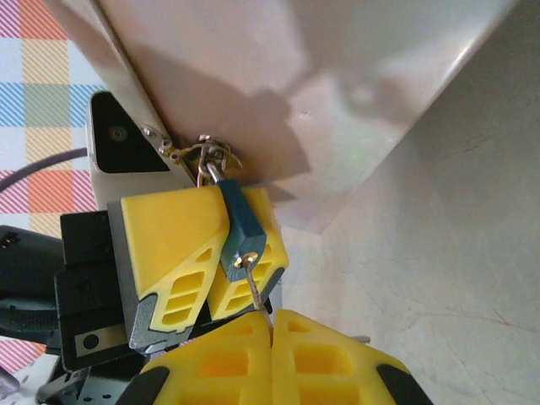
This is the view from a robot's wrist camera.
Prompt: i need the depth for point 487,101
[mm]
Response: 151

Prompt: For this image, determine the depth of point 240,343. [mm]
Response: 72

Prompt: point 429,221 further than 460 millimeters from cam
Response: No.

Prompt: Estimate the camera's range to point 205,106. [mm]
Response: 94

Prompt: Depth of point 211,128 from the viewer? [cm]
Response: 10.3

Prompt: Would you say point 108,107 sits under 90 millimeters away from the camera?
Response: No.

